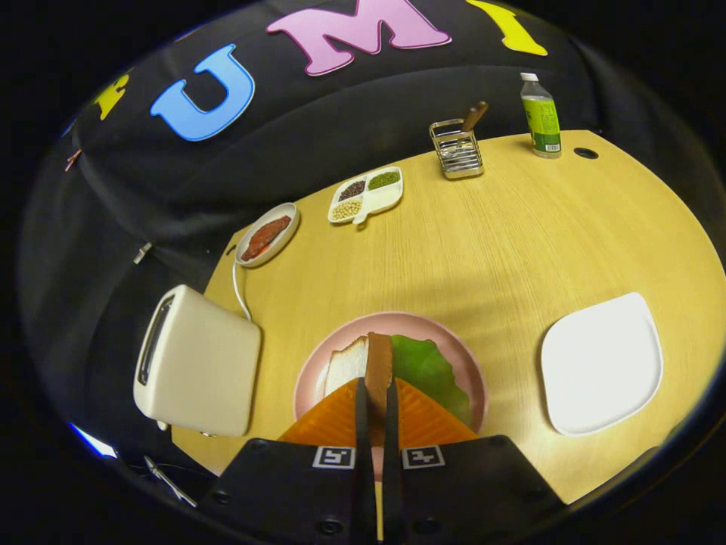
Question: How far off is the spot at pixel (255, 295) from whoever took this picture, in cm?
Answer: 44.6 cm

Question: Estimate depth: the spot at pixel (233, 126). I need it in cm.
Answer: 46.8 cm

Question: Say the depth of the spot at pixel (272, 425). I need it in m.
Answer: 0.251 m

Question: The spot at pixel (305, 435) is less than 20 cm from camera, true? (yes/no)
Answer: Yes

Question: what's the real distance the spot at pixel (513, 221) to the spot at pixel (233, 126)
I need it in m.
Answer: 0.677 m

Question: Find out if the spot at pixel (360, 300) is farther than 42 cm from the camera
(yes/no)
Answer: No

